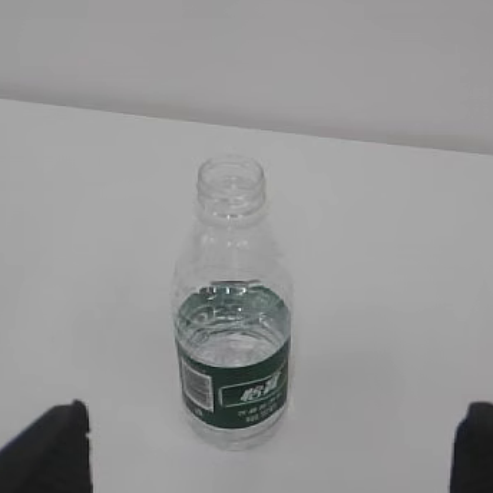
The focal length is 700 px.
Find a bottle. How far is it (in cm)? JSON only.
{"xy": [232, 314], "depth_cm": 32.8}
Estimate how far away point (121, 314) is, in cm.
46.8
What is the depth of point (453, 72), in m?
0.581
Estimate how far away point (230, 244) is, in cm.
31.4
